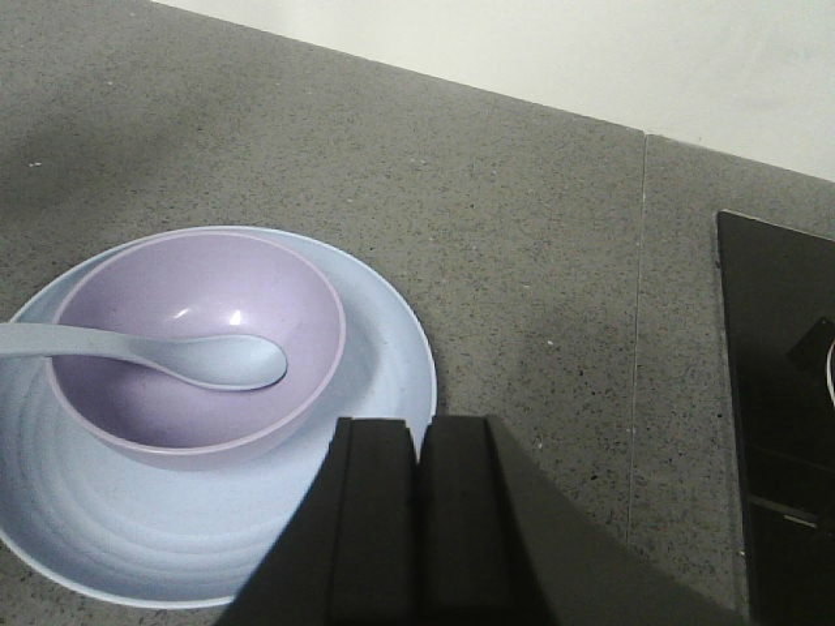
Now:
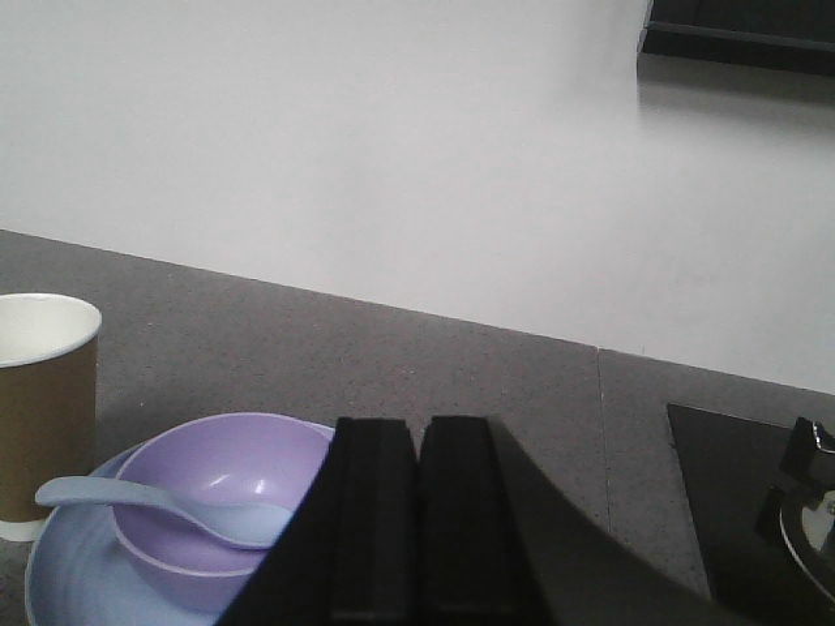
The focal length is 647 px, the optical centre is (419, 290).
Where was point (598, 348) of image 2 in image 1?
[645, 134]
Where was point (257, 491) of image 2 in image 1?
[233, 322]
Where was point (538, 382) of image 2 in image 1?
[570, 179]
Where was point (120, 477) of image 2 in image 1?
[59, 321]
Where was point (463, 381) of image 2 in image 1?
[483, 175]
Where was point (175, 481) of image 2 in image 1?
[136, 310]
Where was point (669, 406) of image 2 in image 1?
[720, 213]
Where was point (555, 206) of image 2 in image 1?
out of view
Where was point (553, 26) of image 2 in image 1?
out of view
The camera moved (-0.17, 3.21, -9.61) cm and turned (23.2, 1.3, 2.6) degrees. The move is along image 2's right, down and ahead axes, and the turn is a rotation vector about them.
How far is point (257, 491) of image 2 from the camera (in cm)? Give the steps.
Same point in image 1: (233, 322)
Lens distortion: small
With the camera's turn undone = (233, 322) rotated by (-23.2, -1.3, -2.6) degrees = (203, 618)
Parallax in y = 618 − 491 = 127 px
Pixels from centre = 618 − 290 = 328 px
Depth = (focal length × move down − pixels from centre × move ahead) / parallax = (647 × 3.21 − 328 × (-9.61)) / 127 = (2076.87 − (-3152.08)) / 127 = 5228.95 / 127 = 41.2 cm
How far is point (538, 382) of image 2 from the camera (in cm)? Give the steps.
Same point in image 1: (570, 179)
Lens distortion: small
With the camera's turn undone = (570, 179) rotated by (-23.2, -1.3, -2.6) degrees = (557, 438)
Parallax in y = 438 − 382 = 56 px
Pixels from centre = 438 − 290 = 148 px
Depth = (focal length × move down − pixels from centre × move ahead) / parallax = (647 × 3.21 − 148 × (-9.61)) / 56 = (2076.87 − (-1422.28)) / 56 = 3499.15 / 56 = 62.5 cm
